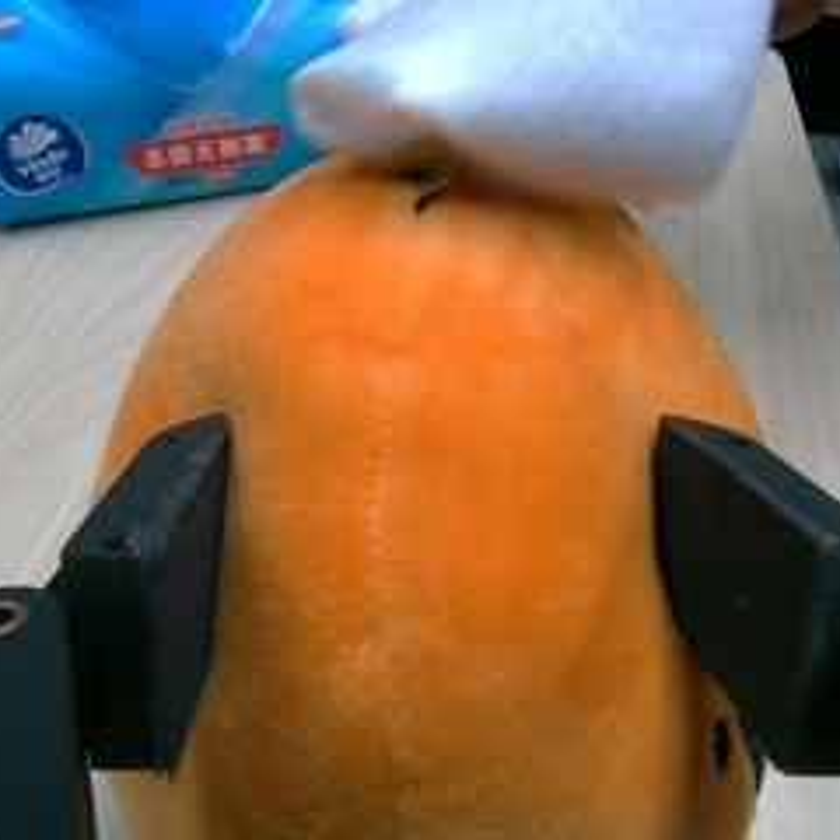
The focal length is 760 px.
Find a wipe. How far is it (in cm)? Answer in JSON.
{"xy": [586, 96], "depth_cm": 9.3}
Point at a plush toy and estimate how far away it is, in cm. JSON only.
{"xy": [435, 330], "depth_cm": 8.3}
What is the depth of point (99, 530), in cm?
6.7
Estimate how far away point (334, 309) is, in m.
0.09
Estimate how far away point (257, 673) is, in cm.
7.8
